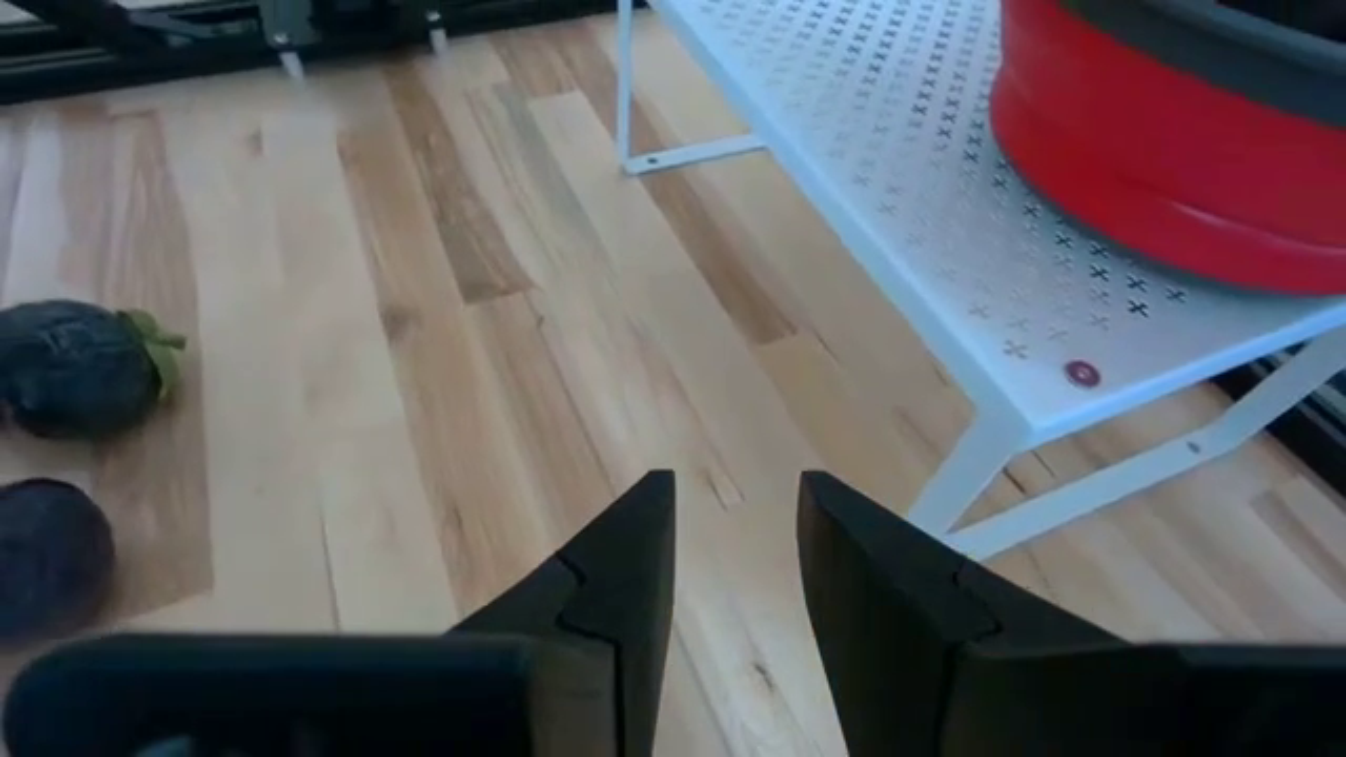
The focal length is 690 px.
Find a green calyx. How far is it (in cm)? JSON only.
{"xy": [165, 343], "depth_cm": 31.4}
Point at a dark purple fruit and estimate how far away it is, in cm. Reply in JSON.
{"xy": [57, 556], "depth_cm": 23.3}
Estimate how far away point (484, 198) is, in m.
0.42
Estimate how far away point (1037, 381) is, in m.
0.18
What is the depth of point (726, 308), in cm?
38.1
